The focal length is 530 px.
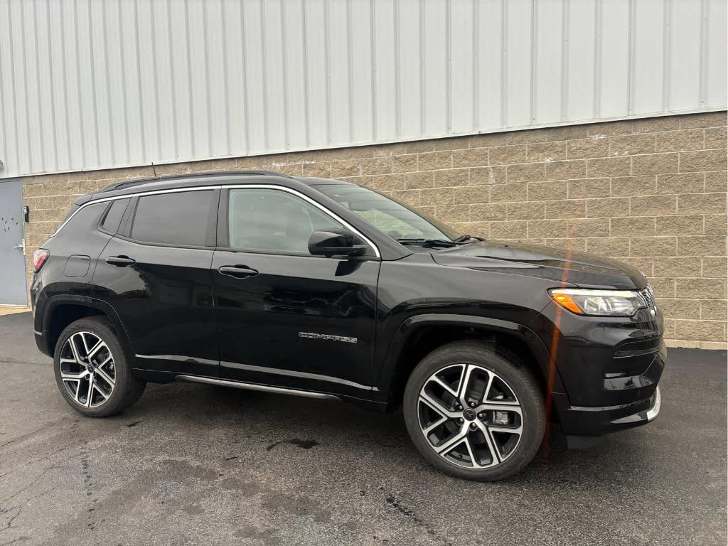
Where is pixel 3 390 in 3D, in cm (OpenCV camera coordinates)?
(-344, 112, 505)

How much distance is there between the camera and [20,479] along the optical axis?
318 centimetres

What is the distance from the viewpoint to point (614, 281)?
2.91 m

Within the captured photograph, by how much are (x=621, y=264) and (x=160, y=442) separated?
3.33 metres

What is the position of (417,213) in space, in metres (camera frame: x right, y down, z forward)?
(0.43, -0.47, 4.21)

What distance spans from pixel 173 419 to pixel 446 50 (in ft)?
18.5

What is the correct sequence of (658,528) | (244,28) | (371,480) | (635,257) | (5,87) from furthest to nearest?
(5,87) > (244,28) > (635,257) > (371,480) > (658,528)

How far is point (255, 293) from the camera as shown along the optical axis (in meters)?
3.47

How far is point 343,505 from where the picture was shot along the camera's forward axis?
2822 mm

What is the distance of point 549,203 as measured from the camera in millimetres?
6758

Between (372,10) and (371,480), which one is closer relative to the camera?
(371,480)

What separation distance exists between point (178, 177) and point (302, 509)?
2650mm

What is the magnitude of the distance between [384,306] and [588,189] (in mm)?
4534

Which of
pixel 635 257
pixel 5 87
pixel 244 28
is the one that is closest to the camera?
pixel 635 257

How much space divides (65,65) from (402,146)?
6577 millimetres

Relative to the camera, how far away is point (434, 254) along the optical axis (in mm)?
3219

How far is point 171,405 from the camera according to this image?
177 inches

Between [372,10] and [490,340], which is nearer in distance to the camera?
[490,340]

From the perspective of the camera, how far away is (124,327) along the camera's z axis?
13.0 feet

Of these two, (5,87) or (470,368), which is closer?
(470,368)

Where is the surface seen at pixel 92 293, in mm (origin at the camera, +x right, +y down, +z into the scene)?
(-2082, 161, 4059)

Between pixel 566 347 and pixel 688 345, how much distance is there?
4.60 m

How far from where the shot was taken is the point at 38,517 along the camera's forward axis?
8.98 ft
